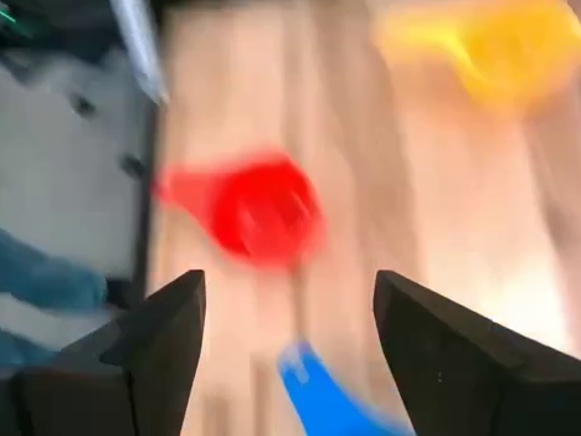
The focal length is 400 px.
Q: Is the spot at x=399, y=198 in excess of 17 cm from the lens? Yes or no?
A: yes
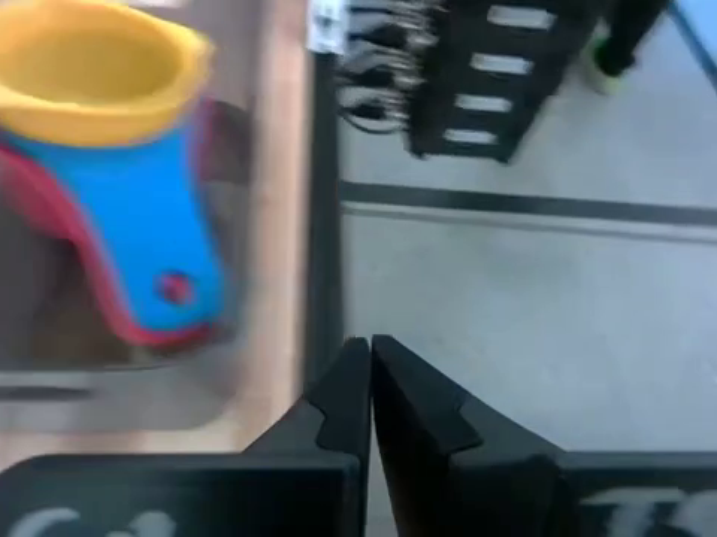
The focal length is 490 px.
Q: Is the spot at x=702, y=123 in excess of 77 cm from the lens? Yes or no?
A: yes
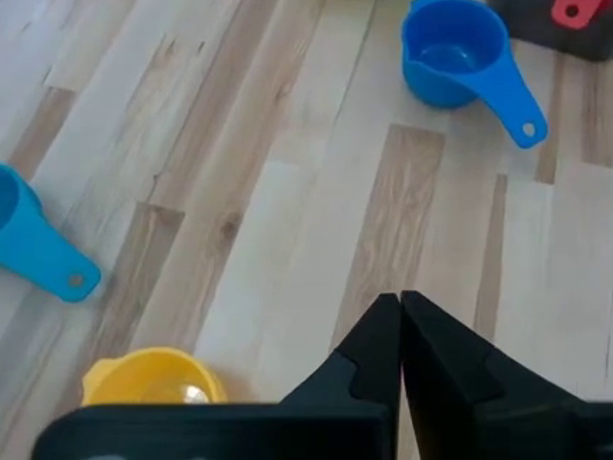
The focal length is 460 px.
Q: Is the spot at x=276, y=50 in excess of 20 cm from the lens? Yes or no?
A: yes
